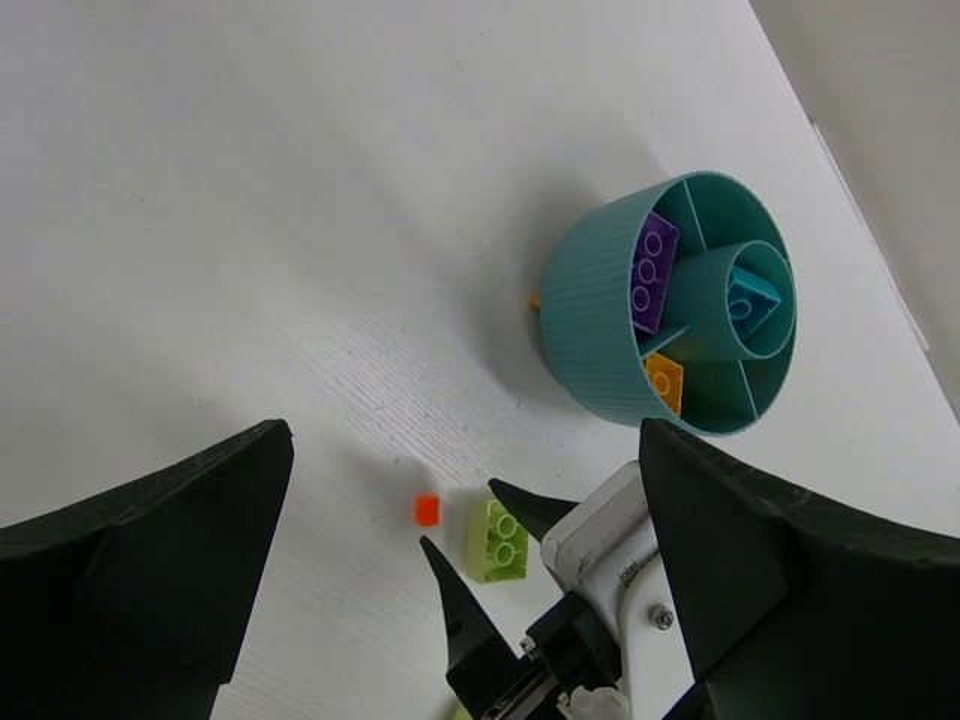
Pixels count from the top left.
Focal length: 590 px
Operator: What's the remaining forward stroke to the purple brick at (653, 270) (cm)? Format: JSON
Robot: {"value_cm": 16.0}
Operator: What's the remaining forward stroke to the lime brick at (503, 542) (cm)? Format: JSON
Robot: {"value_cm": 5.3}
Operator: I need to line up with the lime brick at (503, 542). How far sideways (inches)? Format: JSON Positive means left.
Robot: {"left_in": -0.7}
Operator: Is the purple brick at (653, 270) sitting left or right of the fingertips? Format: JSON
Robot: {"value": "right"}
